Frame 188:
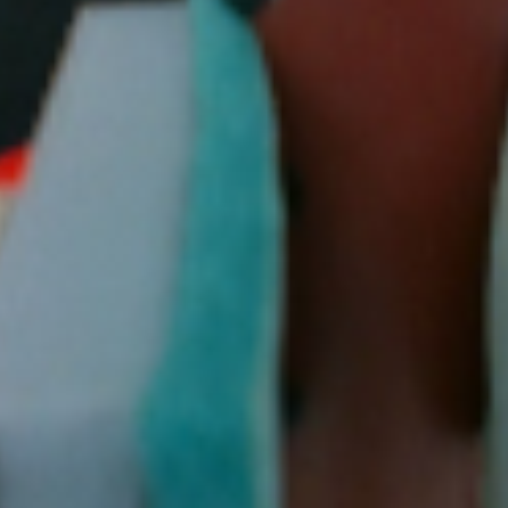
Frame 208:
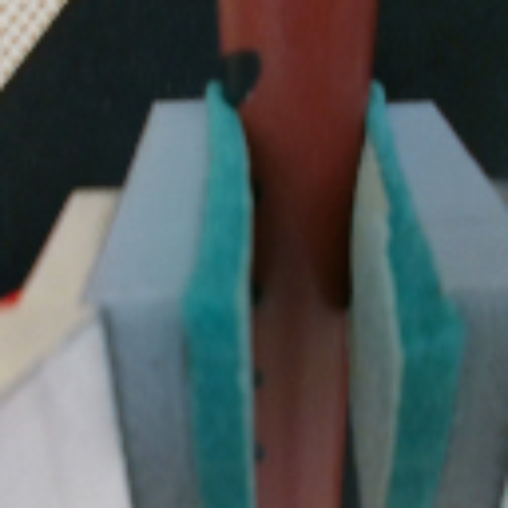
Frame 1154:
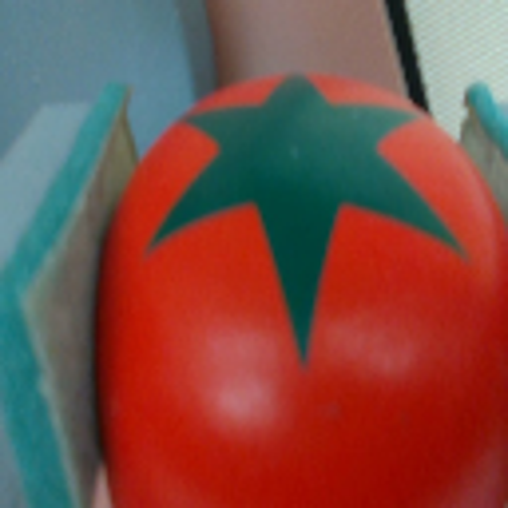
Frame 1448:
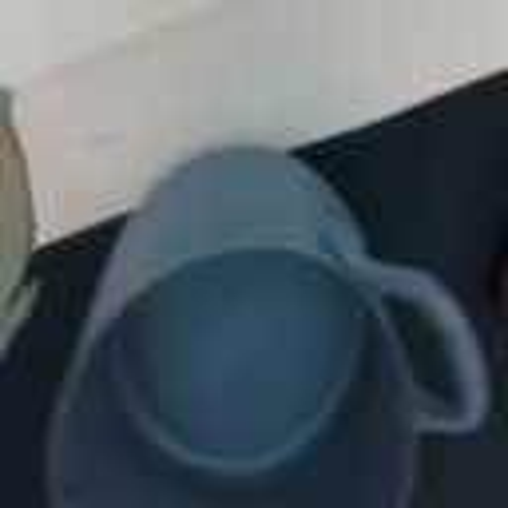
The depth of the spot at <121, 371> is 219 millimeters.
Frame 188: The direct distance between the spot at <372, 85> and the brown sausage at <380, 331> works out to 15 millimeters.
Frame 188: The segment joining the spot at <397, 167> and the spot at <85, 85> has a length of 23 millimeters.
